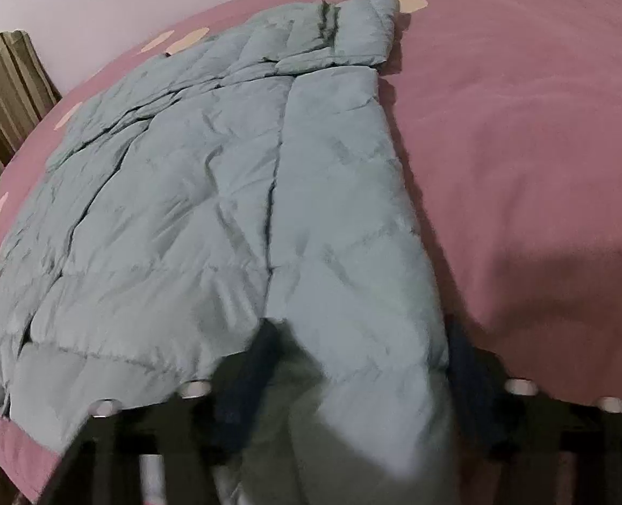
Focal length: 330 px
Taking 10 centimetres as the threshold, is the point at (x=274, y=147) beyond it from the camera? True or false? true
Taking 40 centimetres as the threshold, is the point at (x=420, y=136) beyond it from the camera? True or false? false
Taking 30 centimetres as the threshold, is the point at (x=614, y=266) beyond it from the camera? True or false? false
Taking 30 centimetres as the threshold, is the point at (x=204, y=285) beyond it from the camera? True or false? false
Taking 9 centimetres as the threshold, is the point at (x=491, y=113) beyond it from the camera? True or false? true
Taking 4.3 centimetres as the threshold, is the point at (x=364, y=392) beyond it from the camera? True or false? true
